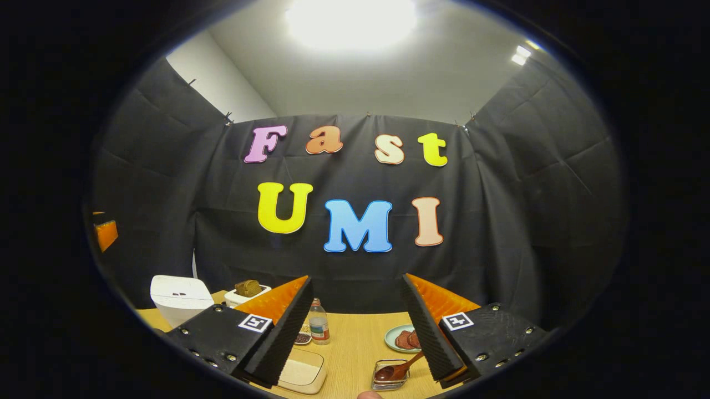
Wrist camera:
How far into the scene is the point at x=359, y=107, counting from the camera? about 251.2 cm
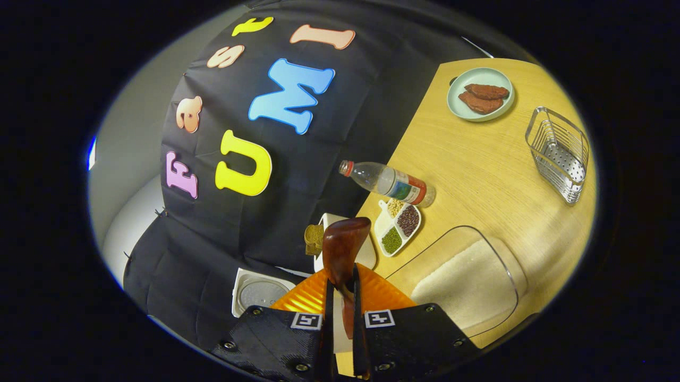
How far into the scene is the point at x=336, y=170, counting from the camera? about 73.0 cm
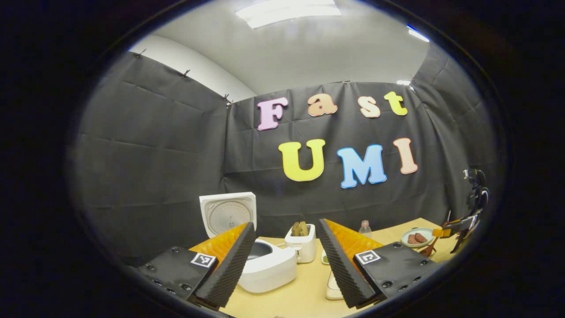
How far into the scene is the point at x=306, y=141, counting from the camera? about 105.2 cm
